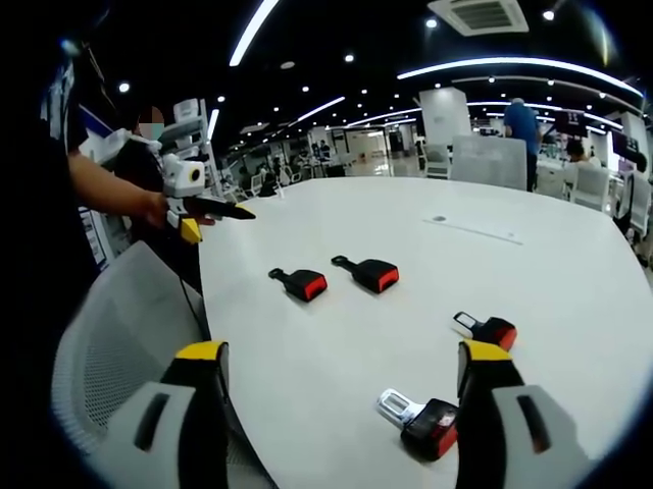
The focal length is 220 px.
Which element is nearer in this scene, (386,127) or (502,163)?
(502,163)

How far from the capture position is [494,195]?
0.67 meters

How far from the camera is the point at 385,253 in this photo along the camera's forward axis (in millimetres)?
438

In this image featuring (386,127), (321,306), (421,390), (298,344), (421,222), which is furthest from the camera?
(386,127)

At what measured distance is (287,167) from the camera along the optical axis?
5518mm

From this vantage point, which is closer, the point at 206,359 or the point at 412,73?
the point at 206,359

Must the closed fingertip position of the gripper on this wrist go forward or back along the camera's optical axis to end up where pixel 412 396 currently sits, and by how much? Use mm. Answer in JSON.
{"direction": "forward", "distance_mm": 39}

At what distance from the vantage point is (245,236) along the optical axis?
0.73 meters

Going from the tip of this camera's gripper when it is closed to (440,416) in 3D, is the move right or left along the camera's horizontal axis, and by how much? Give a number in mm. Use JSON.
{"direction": "right", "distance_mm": 80}

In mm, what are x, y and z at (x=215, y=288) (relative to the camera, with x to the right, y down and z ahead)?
(-267, 90, 429)

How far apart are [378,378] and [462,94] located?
19.659ft

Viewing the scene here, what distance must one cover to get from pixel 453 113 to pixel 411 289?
5532 millimetres

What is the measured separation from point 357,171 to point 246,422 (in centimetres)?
573.1

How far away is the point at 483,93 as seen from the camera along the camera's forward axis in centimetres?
346.6

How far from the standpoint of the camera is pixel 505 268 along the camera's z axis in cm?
29.6

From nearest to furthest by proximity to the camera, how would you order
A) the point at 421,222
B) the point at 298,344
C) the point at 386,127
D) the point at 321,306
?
the point at 298,344, the point at 321,306, the point at 421,222, the point at 386,127

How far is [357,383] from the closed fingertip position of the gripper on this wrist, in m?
0.11

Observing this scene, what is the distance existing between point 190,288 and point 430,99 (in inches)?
231.90

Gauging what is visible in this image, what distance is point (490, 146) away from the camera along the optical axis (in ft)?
2.64

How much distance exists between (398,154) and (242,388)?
612.8cm

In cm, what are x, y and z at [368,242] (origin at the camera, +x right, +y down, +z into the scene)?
(8.0, -1.4, 49.5)

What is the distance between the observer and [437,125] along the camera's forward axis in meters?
4.21

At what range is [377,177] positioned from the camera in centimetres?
134.0

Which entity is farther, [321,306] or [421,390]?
[321,306]

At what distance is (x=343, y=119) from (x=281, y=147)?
1963mm

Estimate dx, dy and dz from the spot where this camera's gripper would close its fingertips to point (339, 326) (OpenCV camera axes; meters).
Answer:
(0.003, 0.043, 0.154)

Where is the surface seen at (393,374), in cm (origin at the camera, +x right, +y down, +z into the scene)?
(6.3, 13.4, 19.6)
